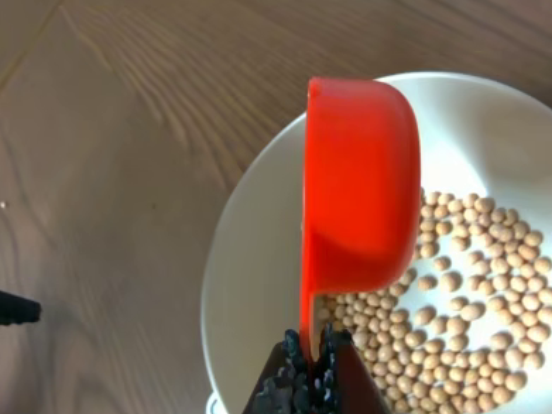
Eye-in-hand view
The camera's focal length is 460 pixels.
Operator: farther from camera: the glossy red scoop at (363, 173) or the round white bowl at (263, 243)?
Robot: The round white bowl.
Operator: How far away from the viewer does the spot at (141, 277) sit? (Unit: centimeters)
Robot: 40.3 cm.
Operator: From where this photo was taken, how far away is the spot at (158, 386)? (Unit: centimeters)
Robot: 34.6 cm.
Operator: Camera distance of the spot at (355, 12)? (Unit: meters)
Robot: 0.366 m.
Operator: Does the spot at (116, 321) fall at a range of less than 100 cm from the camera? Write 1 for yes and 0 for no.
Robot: 1
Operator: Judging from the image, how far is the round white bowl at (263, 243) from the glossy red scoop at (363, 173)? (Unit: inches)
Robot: 5.4 in.
